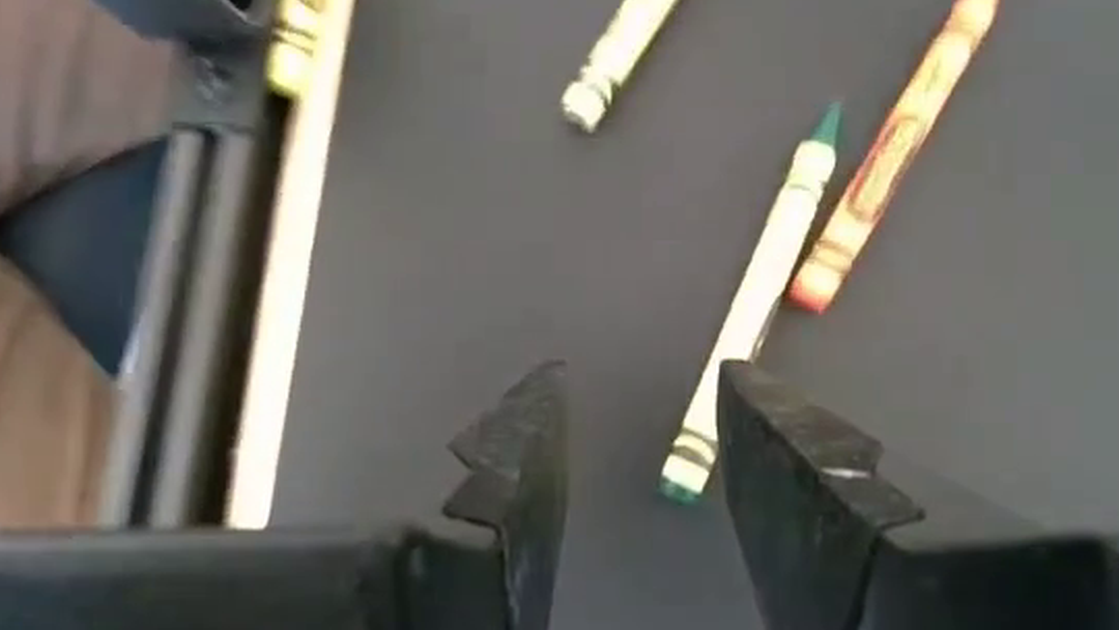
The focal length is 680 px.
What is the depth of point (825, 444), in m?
0.074
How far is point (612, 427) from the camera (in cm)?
14.6
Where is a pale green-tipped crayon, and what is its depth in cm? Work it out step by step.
Location: (757, 299)
Endpoints: (675, 497), (836, 104)
Span in the image = √((836 - 675)² + (497 - 104)²) = 425 px
True span ≈ 9.3 cm
Distance = focal length × true span / span in the image = 680 × 9.3 / 425 = 14.9 cm
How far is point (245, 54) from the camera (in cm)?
15.7
